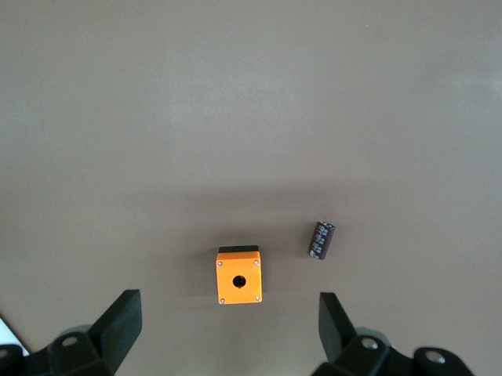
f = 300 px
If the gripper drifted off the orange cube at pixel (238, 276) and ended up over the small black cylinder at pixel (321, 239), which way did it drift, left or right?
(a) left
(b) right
(b) right
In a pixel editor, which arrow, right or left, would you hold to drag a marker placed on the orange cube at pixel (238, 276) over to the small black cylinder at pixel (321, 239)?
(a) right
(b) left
(a) right
